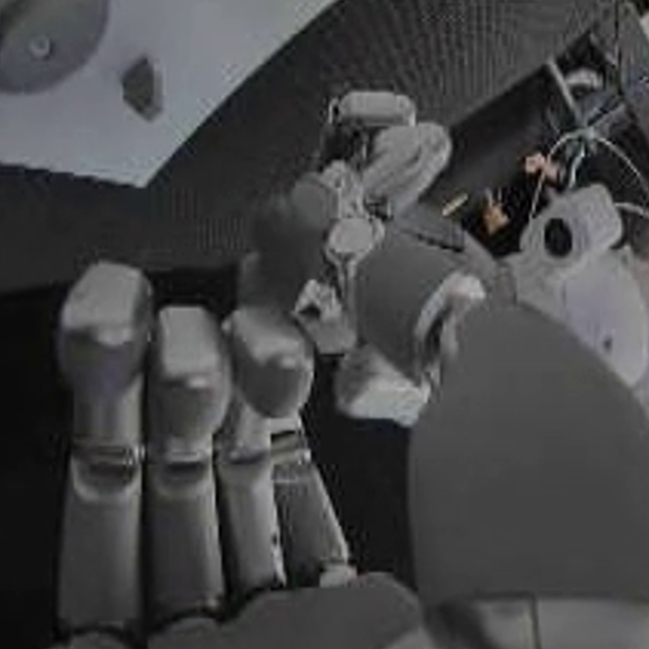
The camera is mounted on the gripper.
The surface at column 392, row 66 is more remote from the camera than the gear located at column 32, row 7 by 242 mm.
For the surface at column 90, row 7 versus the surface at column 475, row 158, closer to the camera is the surface at column 90, row 7.
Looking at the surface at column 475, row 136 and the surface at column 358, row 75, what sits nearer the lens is the surface at column 358, row 75.
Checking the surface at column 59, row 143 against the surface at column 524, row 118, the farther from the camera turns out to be the surface at column 524, row 118.
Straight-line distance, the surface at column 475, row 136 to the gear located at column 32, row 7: 1343 mm.
